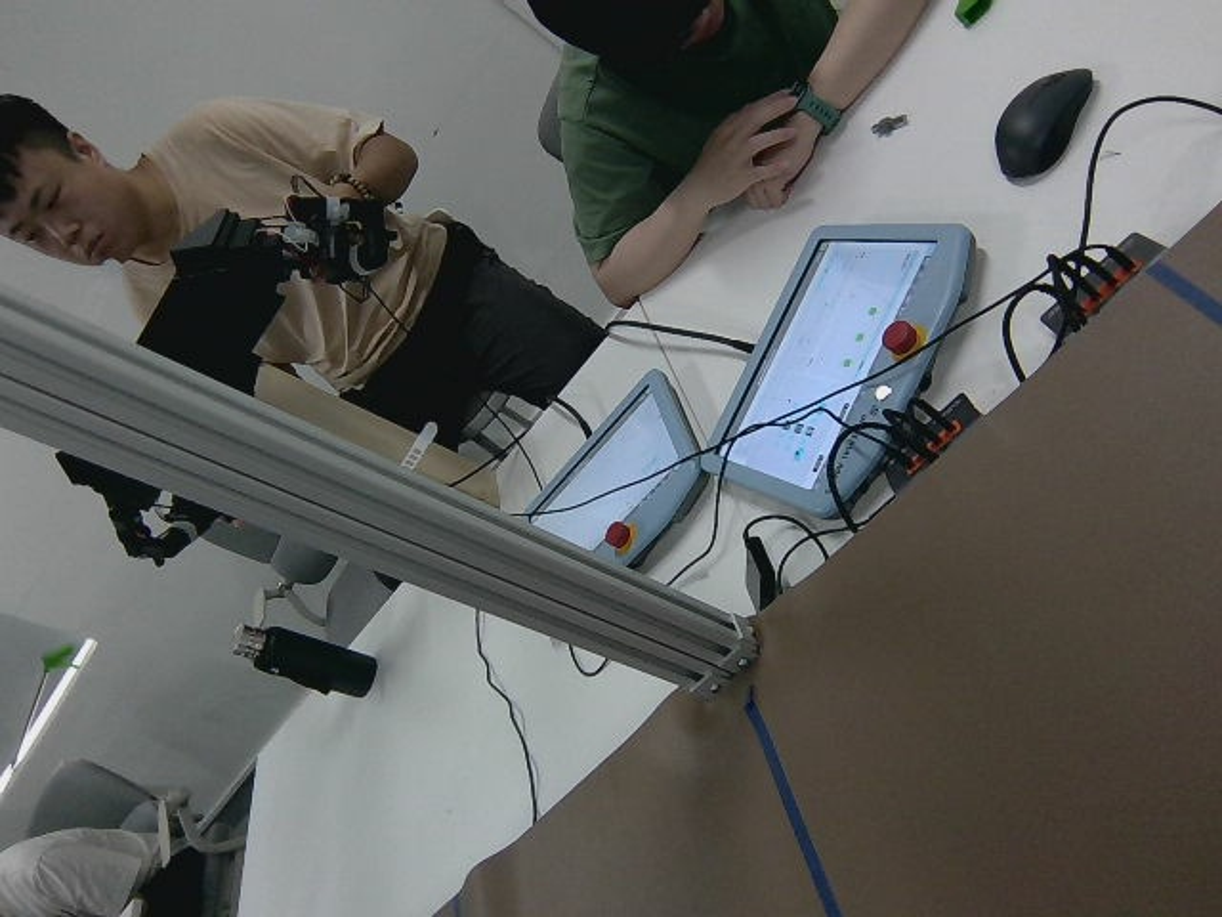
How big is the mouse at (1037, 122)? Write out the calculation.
Physical size ≈ 10.0 cm
Edge pixels: (1012, 179), (1060, 72)
Apparent size = √((1060 - 1012)² + (179 - 72)²) = 117 px
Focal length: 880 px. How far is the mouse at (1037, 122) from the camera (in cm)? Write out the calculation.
Depth = focal length · physical size / apparent size = 880 · 10.0 / 117 = 75.2 cm
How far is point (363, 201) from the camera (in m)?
1.197
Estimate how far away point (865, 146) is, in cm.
101.1
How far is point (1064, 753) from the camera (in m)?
0.480
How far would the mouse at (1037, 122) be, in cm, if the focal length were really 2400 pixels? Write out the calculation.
Depth = focal length · physical size / apparent size = 2400 · 10.0 / 117 = 205.1 cm
